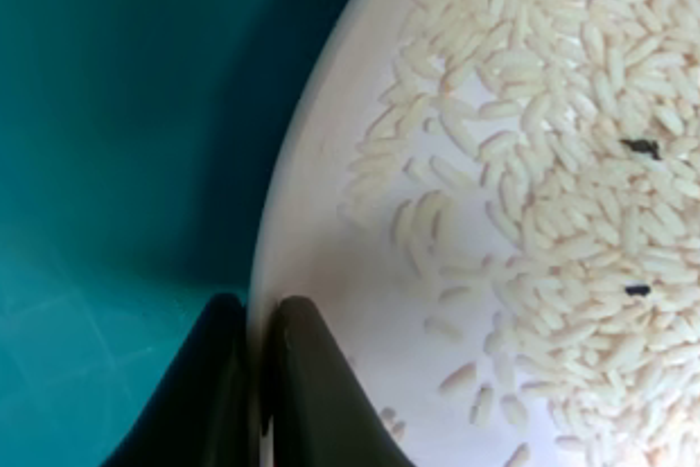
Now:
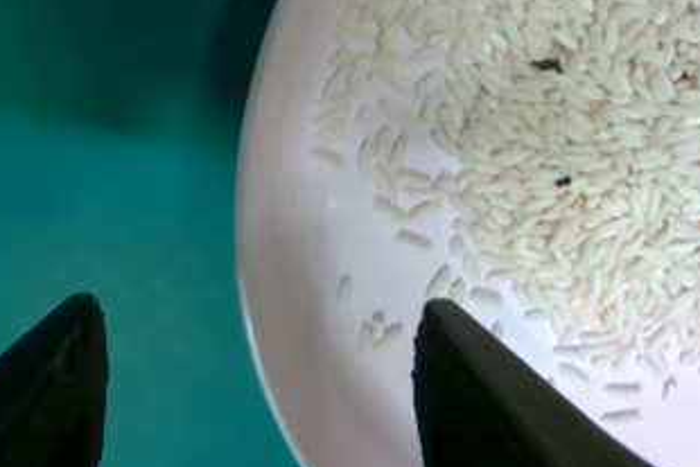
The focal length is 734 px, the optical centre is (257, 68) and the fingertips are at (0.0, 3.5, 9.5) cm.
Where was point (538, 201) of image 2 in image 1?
[600, 308]
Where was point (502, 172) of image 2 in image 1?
[563, 266]
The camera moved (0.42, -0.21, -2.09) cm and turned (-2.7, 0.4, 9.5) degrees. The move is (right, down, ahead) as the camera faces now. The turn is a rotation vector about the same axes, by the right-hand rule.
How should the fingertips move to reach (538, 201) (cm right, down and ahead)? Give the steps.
Match in image 1: (600, 308)
Lens distortion: small
With the camera's turn undone = (600, 308) rotated by (2.7, -0.4, -9.5) degrees = (621, 212)
Parallax in x = 621 - 538 = 83 px
Pixels from centre = 621 - 257 = 364 px
Depth = (focal length * move right - pixels from centre * move ahead) / parallax = (734 * 0.42 - 364 * (-2.09)) / 83 = (308.28 - (-760.76)) / 83 = 1069.04 / 83 = 12.9 cm
Right of the camera = (x - centre x) * depth / focal length = (538 - 257) * 12.9 / 734 = 4.9 cm
Down from the camera = (y - centre y) * depth / focal length = (201 - 68) * 12.9 / 734 = 2.3 cm
Offset = (right, down, depth) - fingertips = (4.9, 2.3, 12.9) - (0.0, 3.5, 9.5) = (4.9, -1.2, 3.4) cm
Between the fingers? no
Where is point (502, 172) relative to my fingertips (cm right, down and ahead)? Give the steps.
Match in image 1: (563, 266)
Lens distortion: small
With the camera's turn undone = (563, 266) rotated by (2.7, -0.4, -9.5) degrees = (579, 177)
Parallax in x = 579 - 502 = 77 px
Pixels from centre = 579 - 257 = 322 px
Depth = (focal length * move right - pixels from centre * move ahead) / parallax = (734 * 0.42 - 322 * (-2.09)) / 77 = (308.28 - (-672.98)) / 77 = 981.26 / 77 = 12.7 cm
Right of the camera = (x - centre x) * depth / focal length = (502 - 257) * 12.7 / 734 = 4.2 cm
Down from the camera = (y - centre y) * depth / focal length = (172 - 68) * 12.7 / 734 = 1.8 cm
Offset = (right, down, depth) - fingertips = (4.2, 1.8, 12.7) - (0.0, 3.5, 9.5) = (4.2, -1.7, 3.2) cm
Between the fingers? no
